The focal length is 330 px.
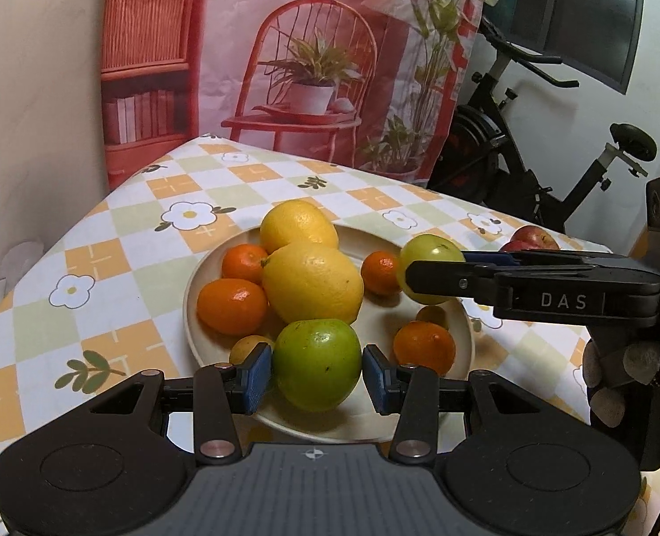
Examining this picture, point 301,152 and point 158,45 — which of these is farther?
point 301,152

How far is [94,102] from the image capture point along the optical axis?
2.148 feet

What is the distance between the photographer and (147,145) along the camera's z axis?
60.0cm

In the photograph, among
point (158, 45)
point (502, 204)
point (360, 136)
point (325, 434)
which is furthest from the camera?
point (502, 204)

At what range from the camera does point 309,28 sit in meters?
0.66

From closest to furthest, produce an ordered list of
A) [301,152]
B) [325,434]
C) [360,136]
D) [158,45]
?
[325,434] < [158,45] < [301,152] < [360,136]

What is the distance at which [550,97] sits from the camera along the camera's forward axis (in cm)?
112.5

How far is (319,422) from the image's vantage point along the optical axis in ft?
0.54

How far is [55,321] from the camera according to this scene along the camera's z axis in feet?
0.56

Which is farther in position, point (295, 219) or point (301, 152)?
point (301, 152)

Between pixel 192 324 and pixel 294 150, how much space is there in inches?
31.00

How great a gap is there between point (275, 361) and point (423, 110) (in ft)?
3.91

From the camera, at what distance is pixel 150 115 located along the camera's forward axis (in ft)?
1.85

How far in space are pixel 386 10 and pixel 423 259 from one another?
36.06 inches

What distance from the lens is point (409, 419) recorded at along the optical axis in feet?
0.23

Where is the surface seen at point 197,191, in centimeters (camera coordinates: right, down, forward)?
(-14.7, -8.5, 34.3)

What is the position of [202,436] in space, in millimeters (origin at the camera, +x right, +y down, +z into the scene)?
(-28, 37, 63)

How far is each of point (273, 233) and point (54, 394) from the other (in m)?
0.18

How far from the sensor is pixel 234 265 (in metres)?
0.22

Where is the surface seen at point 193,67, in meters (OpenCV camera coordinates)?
(-0.280, -0.422, 0.561)

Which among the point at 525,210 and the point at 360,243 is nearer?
the point at 360,243

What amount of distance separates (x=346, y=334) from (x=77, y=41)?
0.98 metres

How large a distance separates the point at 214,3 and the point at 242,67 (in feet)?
0.57
